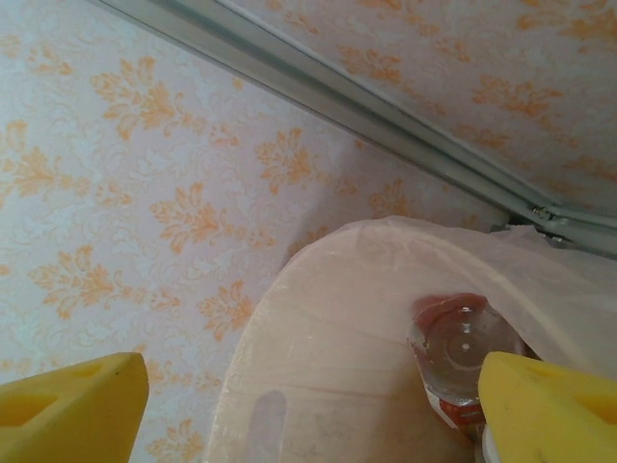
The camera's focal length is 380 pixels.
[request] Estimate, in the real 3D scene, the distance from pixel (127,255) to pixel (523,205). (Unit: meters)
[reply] about 0.421 m
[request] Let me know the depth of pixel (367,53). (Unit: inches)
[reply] about 9.6 in
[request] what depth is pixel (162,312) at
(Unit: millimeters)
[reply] about 314 mm
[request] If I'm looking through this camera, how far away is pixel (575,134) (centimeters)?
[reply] about 24.7 cm
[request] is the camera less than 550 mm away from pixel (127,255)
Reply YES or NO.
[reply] YES
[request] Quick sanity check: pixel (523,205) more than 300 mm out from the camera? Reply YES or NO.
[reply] YES
